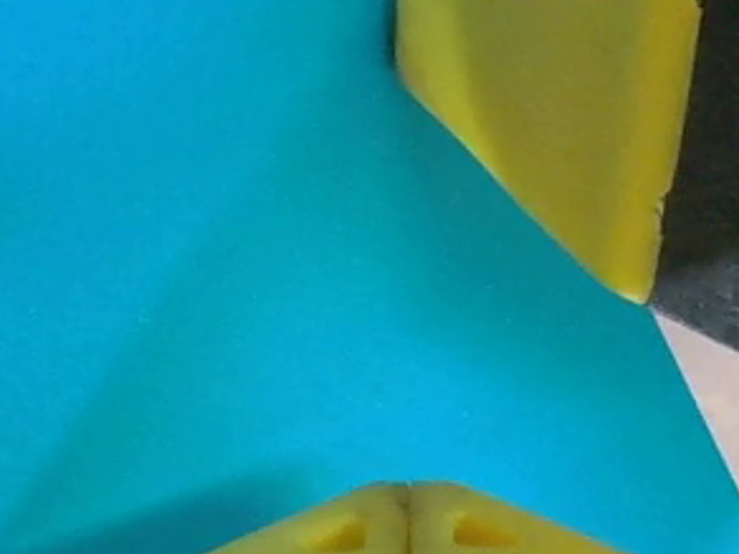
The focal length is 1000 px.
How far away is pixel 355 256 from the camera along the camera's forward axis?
120 mm

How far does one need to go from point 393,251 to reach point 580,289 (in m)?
0.047

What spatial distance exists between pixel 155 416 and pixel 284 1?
0.147ft

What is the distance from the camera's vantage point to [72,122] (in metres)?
0.086

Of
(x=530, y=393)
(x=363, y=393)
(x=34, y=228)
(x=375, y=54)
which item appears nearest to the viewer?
(x=34, y=228)

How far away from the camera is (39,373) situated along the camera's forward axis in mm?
93

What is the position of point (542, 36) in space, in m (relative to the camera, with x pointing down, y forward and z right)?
(-0.023, 0.092, 0.016)

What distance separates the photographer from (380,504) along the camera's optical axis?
0.286 ft

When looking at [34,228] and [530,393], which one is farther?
[530,393]

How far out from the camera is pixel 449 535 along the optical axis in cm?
8.3

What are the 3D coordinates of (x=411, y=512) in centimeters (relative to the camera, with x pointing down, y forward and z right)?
(2.0, 8.6, 0.4)

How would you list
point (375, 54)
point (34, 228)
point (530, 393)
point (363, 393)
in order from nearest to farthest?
1. point (34, 228)
2. point (375, 54)
3. point (363, 393)
4. point (530, 393)

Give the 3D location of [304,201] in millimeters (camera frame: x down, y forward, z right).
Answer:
(-9, 110, -7)

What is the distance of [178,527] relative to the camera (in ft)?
0.377

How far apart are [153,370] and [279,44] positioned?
3.6 cm

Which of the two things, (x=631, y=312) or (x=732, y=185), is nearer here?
(x=732, y=185)

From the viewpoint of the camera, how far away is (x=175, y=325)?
103 mm

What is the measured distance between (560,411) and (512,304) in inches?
1.18

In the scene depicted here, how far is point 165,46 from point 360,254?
3.9cm

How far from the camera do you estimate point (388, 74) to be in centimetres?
11.2

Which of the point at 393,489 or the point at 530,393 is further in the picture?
the point at 530,393

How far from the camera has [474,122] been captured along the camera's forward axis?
10.4 centimetres

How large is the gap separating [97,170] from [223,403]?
34 mm
